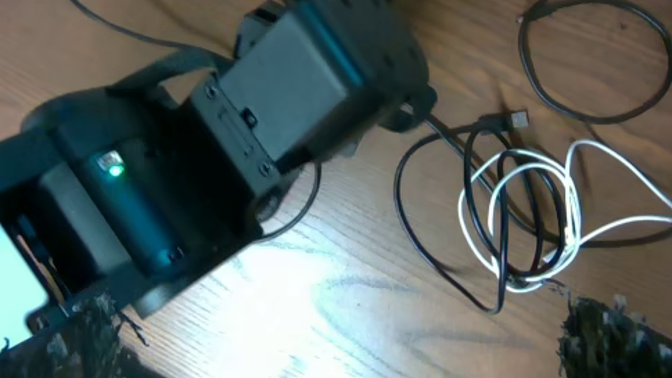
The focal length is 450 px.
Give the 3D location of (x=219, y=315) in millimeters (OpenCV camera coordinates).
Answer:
(-117, 127, 451)

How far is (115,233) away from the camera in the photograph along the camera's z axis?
0.148 meters

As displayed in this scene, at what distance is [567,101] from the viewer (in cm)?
37.9

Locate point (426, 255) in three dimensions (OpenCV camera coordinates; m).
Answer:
(0.081, 0.060, 0.410)

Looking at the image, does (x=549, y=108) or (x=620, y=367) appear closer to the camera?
(x=620, y=367)

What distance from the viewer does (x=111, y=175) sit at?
0.499 feet

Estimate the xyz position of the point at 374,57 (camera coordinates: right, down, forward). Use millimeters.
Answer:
(14, -47, 159)

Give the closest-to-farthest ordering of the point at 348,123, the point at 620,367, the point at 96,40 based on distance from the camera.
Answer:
the point at 620,367 → the point at 348,123 → the point at 96,40

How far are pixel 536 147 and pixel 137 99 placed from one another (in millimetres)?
326

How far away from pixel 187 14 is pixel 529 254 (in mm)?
386

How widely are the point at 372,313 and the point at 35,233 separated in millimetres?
326

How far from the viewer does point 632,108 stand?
1.219ft

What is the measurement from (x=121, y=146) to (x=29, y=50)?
1.333ft

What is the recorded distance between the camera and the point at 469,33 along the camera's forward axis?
1.267 feet

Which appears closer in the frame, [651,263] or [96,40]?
[651,263]

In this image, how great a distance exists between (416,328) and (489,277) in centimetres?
8.2

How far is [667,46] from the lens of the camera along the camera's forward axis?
36.2cm

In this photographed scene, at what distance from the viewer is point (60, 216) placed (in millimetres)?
144

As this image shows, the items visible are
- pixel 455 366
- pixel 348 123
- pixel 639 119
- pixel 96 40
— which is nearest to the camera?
pixel 348 123

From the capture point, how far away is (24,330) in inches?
5.09

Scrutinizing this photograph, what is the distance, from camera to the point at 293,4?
0.497 feet

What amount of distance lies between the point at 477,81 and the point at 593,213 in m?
0.150

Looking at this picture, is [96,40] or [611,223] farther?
[96,40]
